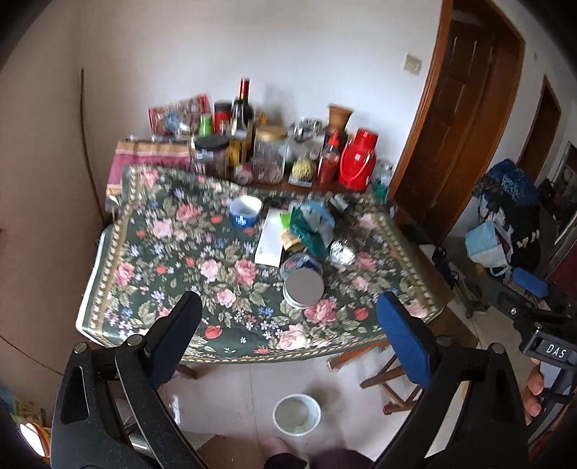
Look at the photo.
The breadth of the round metal lid at <303, 284> is about 2.7 inches.
The white bucket at <297, 412> lies at roughly 28.9 inches from the camera.
The round metal lid at <303, 284> has a depth from the camera of 15.0 inches.
